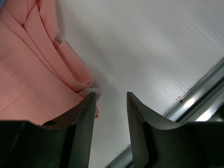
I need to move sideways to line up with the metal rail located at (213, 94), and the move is 12.9 cm right.
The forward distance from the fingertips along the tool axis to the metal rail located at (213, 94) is 1.7 cm.
